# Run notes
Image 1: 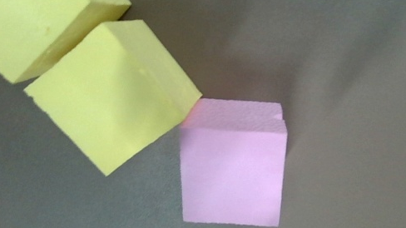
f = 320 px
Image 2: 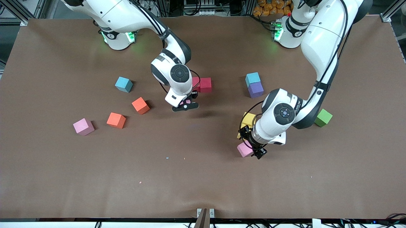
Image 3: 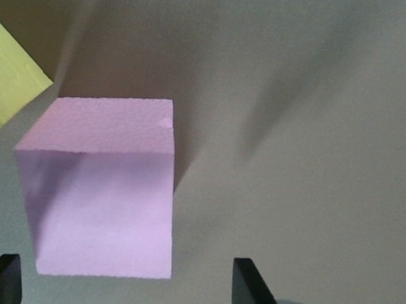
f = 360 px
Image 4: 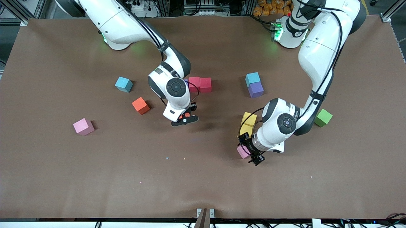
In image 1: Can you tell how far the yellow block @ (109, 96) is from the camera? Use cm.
17.0 cm

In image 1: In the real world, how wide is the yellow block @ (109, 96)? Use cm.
8.0 cm

